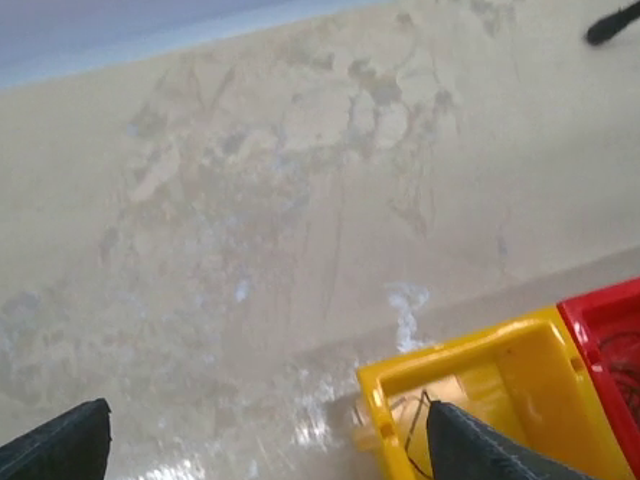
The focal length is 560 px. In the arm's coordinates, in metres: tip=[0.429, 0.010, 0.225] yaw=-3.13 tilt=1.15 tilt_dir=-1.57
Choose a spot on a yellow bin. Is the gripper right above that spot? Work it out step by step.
Yellow bin: at (516, 375)
Where the gripper would land: (267, 459)
Error right in the picture ≈ 0.156 m
Error up in the picture ≈ 0.051 m
Picture right, in the arm's axes = (cos(yaw), sin(yaw)) = (cos(-3.13), sin(-3.13)) = (-1.000, -0.012)
Picture up, in the arm's axes = (-sin(yaw), cos(yaw)) = (0.012, -1.000)
Move = error right × picture right + error up × picture up = 0.156 × (-1.000, -0.012) + 0.051 × (0.012, -1.000) = (-0.155, -0.053) m
Goal = tip + move = (0.429, 0.010) + (-0.155, -0.053) = (0.274, -0.043) m
Distance to move = √((-0.155)² + (-0.053)²) = 0.164 m
Lined up (within 0.02 m)? 0.164 ≥ 0.02, so no
